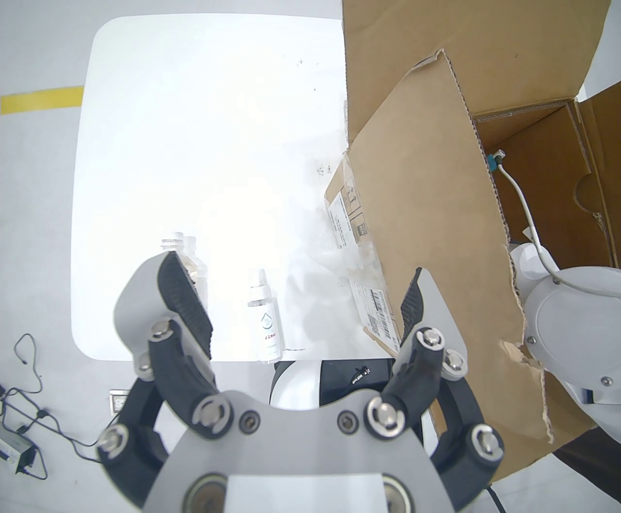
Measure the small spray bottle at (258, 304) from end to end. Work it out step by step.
Actual size ≈ 13.9 cm
Edge pixels: (252, 272), (271, 363)
Apparent size = √((271 - 252)² + (363 - 272)²) = 93 px
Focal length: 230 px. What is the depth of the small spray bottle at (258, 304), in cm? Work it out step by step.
Distance from the camera = focal length × actual size / apparent size = 230 × 13.9 / 93 = 34.4 cm
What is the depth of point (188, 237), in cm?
37.0
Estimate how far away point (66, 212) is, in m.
0.916
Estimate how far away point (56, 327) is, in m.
0.878
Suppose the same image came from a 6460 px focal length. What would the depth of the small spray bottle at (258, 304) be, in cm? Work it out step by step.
Distance from the camera = focal length × actual size / apparent size = 6460 × 13.9 / 93 = 965.5 cm
